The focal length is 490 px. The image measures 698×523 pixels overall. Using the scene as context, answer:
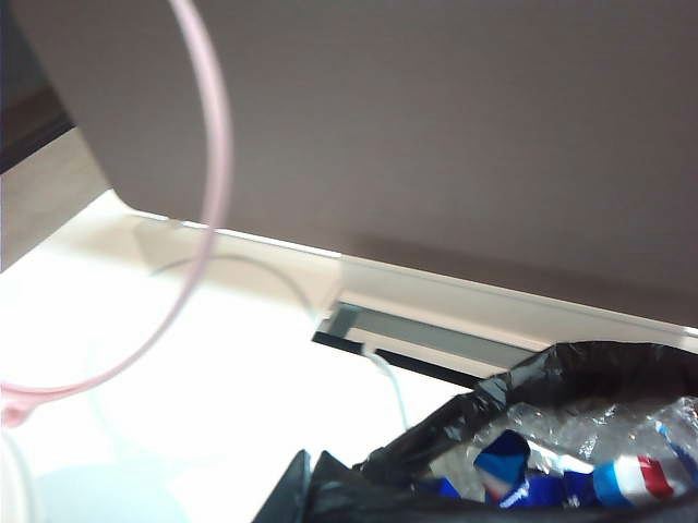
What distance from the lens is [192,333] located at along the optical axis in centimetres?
62.7

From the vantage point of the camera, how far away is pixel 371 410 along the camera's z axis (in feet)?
1.694

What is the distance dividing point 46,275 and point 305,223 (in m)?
0.418

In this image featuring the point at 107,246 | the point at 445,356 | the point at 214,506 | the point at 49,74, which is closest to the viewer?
the point at 214,506

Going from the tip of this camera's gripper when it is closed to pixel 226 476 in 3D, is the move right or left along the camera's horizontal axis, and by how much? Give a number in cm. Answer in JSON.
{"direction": "left", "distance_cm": 11.6}

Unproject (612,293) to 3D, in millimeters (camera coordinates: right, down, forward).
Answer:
(272, 36, 528)

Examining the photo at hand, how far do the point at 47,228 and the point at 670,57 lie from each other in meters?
2.292

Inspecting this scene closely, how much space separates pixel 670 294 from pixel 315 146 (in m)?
0.399

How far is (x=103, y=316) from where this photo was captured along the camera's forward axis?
670mm

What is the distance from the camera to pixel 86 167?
2.494m

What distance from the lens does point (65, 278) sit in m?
0.741

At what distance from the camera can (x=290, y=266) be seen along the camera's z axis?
703 mm

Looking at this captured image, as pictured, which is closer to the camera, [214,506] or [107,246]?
[214,506]

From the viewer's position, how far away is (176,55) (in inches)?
21.55

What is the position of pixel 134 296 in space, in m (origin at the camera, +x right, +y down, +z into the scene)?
(-0.307, 0.051, 0.692)

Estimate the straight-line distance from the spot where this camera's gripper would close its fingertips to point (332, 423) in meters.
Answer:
0.434

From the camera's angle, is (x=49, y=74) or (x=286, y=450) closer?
(x=286, y=450)

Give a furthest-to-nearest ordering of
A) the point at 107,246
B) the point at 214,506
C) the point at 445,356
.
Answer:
the point at 107,246 > the point at 445,356 > the point at 214,506

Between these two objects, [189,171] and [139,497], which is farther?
[189,171]

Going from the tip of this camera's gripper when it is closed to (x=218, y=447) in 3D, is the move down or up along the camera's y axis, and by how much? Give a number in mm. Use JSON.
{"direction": "down", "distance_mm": 153}

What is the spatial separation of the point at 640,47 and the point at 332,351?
41.4 cm

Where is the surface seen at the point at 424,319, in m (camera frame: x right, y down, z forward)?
(0.084, 0.072, 0.600)

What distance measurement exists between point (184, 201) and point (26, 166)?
2.400m

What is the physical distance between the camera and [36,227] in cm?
209.4

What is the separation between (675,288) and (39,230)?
2274 millimetres

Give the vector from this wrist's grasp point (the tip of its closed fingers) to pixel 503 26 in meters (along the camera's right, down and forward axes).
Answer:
(0.125, -0.220, 0.295)

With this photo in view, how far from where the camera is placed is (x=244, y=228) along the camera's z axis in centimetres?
72.1
